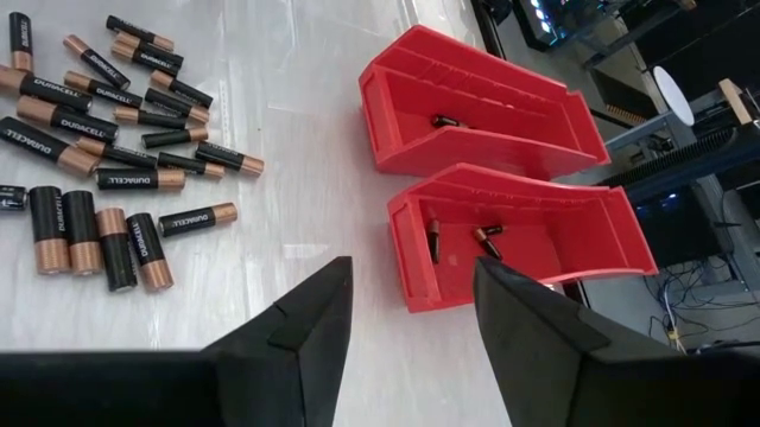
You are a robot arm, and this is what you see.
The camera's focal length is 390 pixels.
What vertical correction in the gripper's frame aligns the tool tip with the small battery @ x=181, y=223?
down by 0.039 m

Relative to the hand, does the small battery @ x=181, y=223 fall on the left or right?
left

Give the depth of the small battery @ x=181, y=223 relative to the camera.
0.248 m

